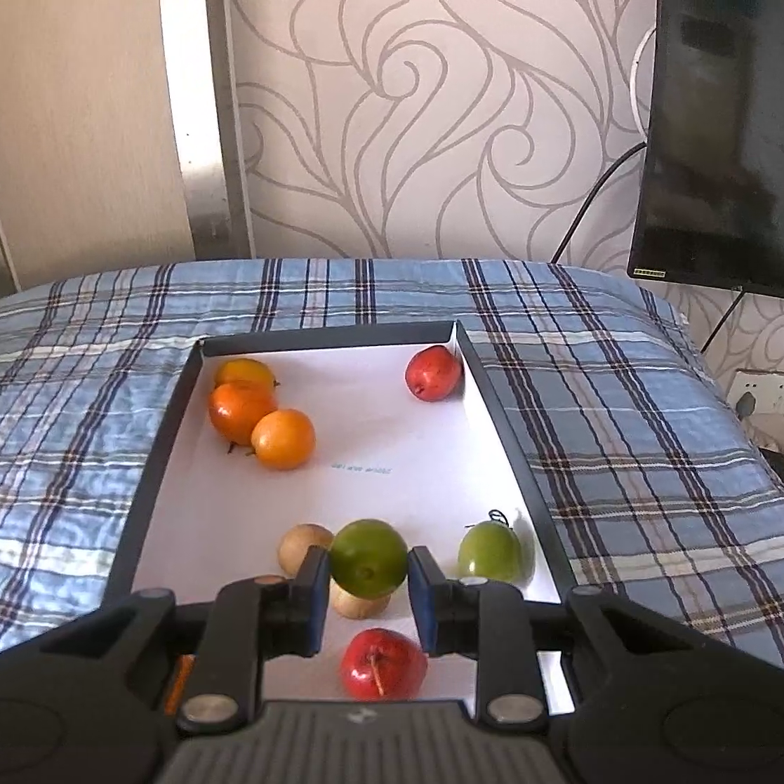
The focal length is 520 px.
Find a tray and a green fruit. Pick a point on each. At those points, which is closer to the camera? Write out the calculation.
Tray: pixel (209, 518), depth ≈ 25.8 cm
Green fruit: pixel (369, 552), depth ≈ 13.5 cm
Depths: 13.5 < 25.8
Answer: green fruit
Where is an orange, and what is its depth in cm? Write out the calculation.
Location: (283, 439)
Edge pixels: (256, 451), (313, 427)
Size in pixels = √((313 − 256)² + (451 − 427)²) = 62 px
Physical size ≈ 3.2 cm
Distance = focal length × physical size ÷ size in pixels = 520 × 3.2 ÷ 62 = 26.8 cm
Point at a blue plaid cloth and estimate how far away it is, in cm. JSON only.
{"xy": [10, 467], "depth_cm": 29.5}
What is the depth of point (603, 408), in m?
0.321
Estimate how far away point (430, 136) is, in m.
0.521
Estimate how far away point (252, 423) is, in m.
0.283
